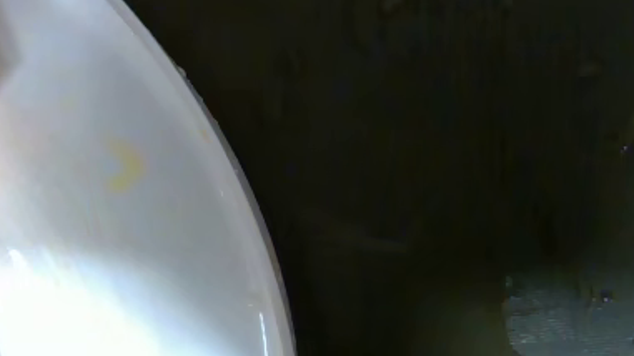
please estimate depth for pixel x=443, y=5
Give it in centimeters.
8.1
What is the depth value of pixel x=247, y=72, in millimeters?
91
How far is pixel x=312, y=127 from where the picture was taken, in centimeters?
9.0
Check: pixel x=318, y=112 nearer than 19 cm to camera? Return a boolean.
True
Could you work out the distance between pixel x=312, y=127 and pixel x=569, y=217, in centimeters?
4.2
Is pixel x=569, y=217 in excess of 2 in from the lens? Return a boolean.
True
